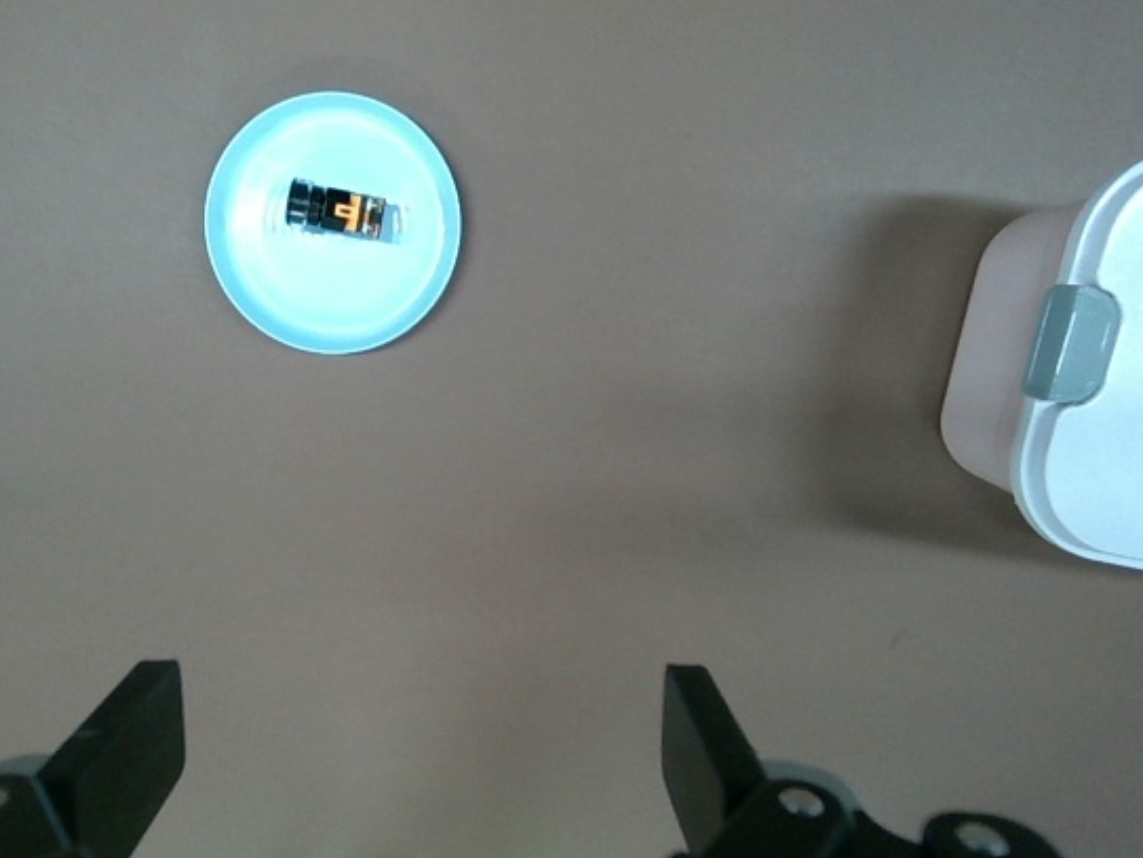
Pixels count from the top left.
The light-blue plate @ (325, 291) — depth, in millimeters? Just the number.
604
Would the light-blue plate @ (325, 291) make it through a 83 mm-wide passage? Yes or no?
No.
